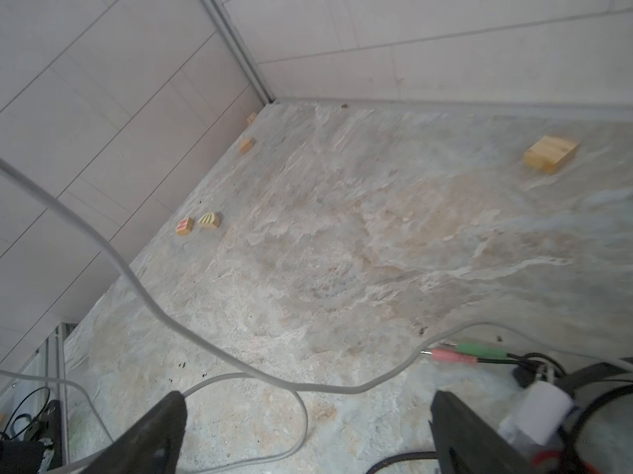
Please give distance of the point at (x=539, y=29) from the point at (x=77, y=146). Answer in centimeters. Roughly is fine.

75 cm

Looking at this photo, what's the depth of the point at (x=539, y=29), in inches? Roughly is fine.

12 in

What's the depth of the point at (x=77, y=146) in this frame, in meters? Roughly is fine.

0.53 m

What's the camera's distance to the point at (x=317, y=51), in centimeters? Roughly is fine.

53 cm

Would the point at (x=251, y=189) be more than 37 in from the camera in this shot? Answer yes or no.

no

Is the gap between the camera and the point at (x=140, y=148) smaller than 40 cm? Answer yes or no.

no

